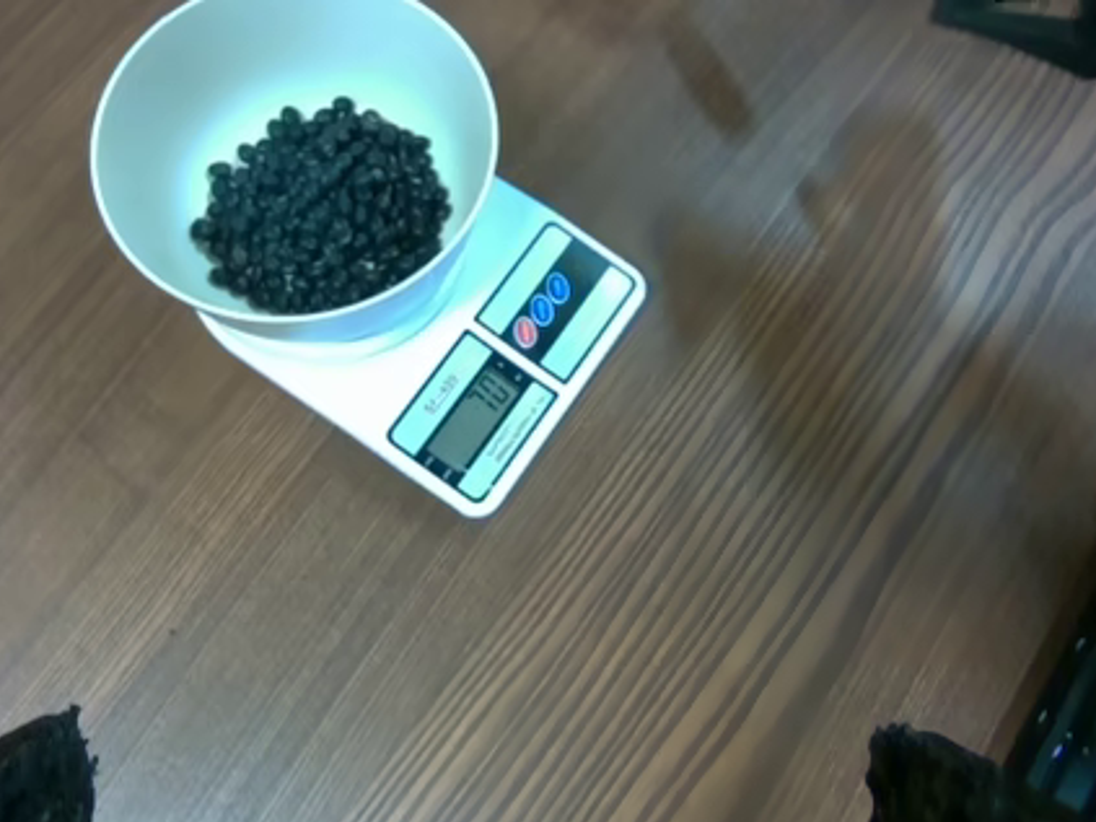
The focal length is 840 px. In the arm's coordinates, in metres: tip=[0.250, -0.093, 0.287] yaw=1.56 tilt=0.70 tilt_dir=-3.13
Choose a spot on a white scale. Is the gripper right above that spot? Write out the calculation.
White scale: at (454, 392)
Where the gripper would land: (508, 704)
Offset right in the image ~ -0.027 m
Offset up in the image ~ 0.143 m
Image right, in the arm's axes = (cos(yaw), sin(yaw)) = (cos(1.56), sin(1.56)) = (0.011, 1.000)
Image up, in the arm's axes = (-sin(yaw), cos(yaw)) = (-1.000, 0.011)
Move = offset right * image right + offset up * image up = -0.027 * (0.011, 1.000) + 0.143 * (-1.000, 0.011) = (-0.143, -0.025) m
New position = tip + move = (0.250, -0.093) + (-0.143, -0.025) = (0.107, -0.118) m
Distance to move = sqrt((-0.143)**2 + (-0.025)**2) = 0.145 m
Lined up (within 0.02 m)? 0.145 >= 0.02, so no
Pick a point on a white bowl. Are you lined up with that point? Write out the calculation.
White bowl: at (234, 55)
Where the gripper would land: (508, 704)
Offset right in the image ~ -0.127 m
Offset up in the image ~ 0.286 m
Image right, in the arm's axes = (cos(yaw), sin(yaw)) = (cos(1.56), sin(1.56)) = (0.011, 1.000)
Image up, in the arm's axes = (-sin(yaw), cos(yaw)) = (-1.000, 0.011)
Move = offset right * image right + offset up * image up = -0.127 * (0.011, 1.000) + 0.286 * (-1.000, 0.011) = (-0.287, -0.124) m
New position = tip + move = (0.250, -0.093) + (-0.287, -0.124) = (-0.037, -0.217) m
Distance to move = sqrt((-0.287)**2 + (-0.124)**2) = 0.313 m
Lined up (within 0.02 m)? 0.313 >= 0.02, so no
